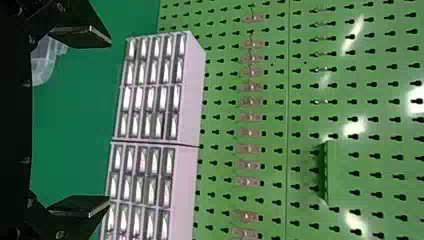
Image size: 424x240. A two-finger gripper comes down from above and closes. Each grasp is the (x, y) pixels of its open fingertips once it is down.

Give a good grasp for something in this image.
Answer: [[320, 172], [341, 173]]

